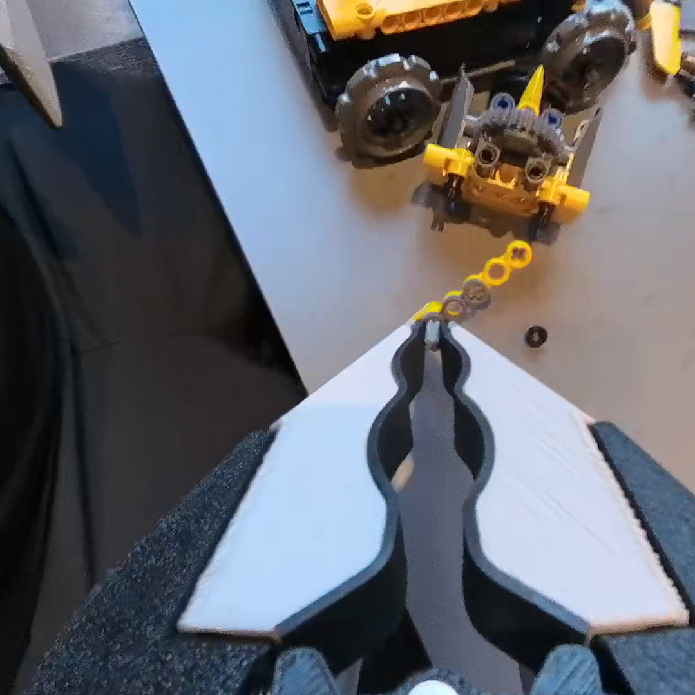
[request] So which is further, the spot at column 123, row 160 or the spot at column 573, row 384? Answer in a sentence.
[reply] Comparing the spot at column 573, row 384 and the spot at column 123, row 160, the more distant object is the spot at column 123, row 160.
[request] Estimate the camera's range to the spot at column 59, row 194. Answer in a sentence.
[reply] The picture puts the spot at column 59, row 194 at a depth of 323 mm.
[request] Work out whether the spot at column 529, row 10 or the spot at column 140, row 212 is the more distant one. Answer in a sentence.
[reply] Between the spot at column 529, row 10 and the spot at column 140, row 212, the more distant from the lens is the spot at column 140, row 212.
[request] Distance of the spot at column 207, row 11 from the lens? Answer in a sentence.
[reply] Judging by eye, the spot at column 207, row 11 is 243 mm from the camera.
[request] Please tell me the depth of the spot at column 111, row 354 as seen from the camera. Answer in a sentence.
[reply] The spot at column 111, row 354 is at a depth of 285 mm.
